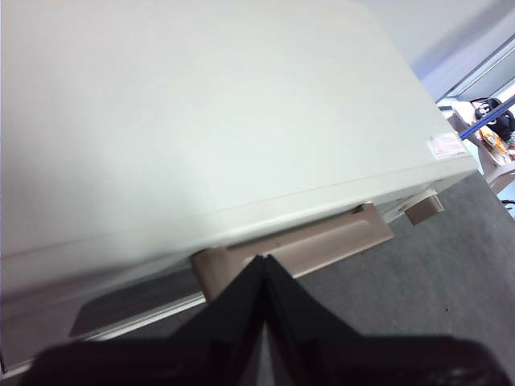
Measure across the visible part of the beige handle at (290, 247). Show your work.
Real span: about 2.5 cm
Endpoints: (286, 230), (299, 275)
Span in pixels = sqrt((299 - 286)^2 + (275 - 230)^2) = 47 px
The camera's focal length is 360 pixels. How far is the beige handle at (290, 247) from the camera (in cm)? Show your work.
Distance = focal length * real span / span in pixels = 360 * 2.5 / 47 = 19.1 cm
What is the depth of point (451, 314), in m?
0.516
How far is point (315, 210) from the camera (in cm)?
19.9
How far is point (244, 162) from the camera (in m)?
0.190
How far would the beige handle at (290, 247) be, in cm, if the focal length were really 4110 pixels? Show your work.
Distance = focal length * real span / span in pixels = 4110 * 2.5 / 47 = 218.6 cm
